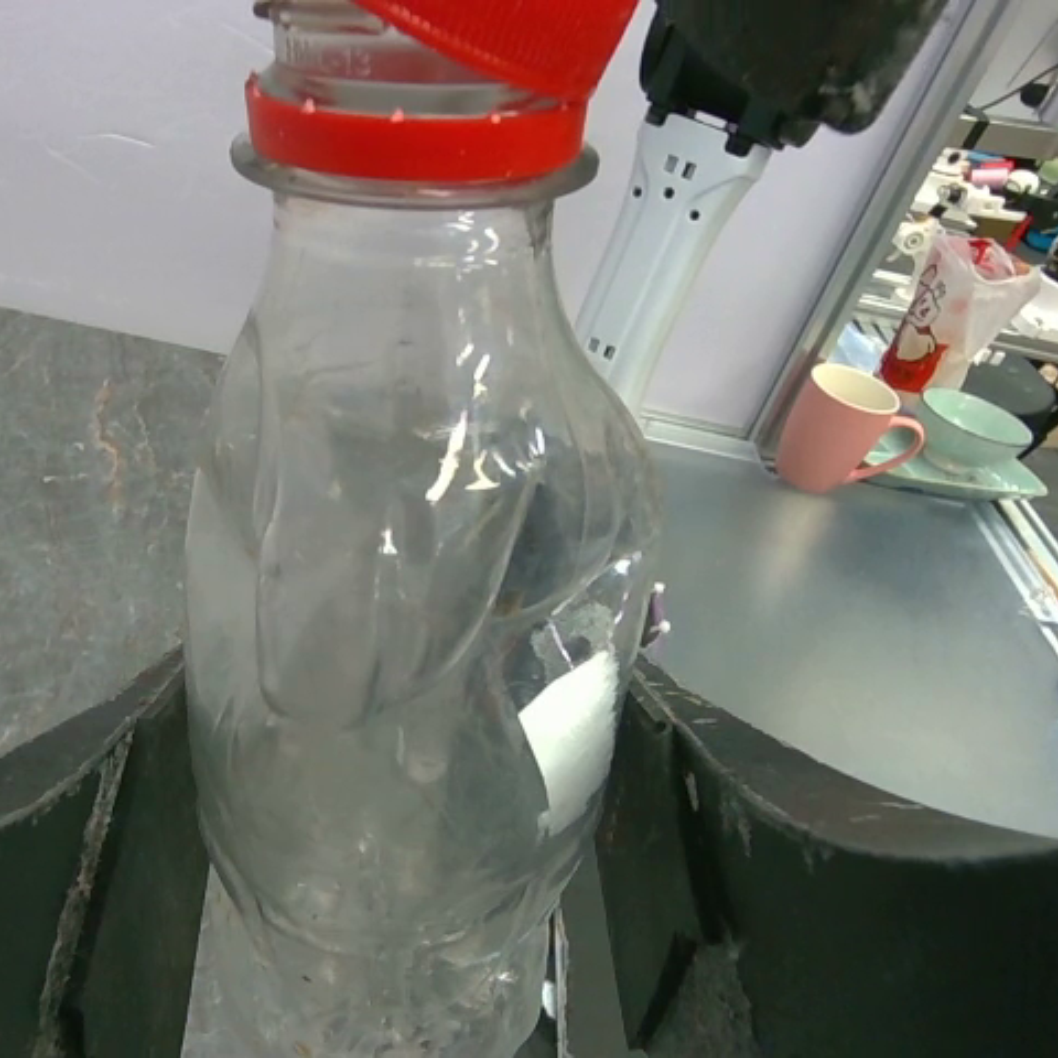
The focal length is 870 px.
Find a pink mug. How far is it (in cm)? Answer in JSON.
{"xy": [840, 413], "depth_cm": 77.6}
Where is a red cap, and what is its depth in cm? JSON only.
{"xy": [543, 45], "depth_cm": 7.1}
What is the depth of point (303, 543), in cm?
8.6
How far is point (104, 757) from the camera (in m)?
0.089
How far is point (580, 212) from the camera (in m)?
0.771
